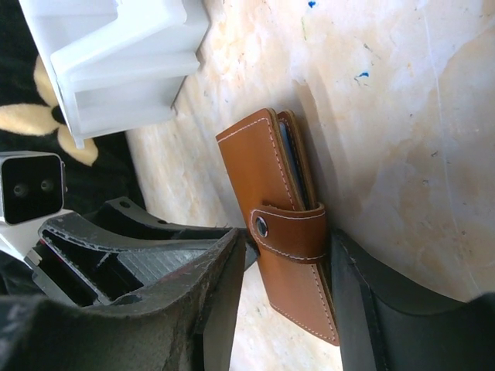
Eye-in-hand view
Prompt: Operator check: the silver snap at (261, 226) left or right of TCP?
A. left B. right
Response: A.

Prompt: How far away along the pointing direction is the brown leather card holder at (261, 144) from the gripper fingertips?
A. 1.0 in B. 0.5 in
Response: A.

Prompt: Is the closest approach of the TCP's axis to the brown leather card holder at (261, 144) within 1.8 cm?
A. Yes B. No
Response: B.

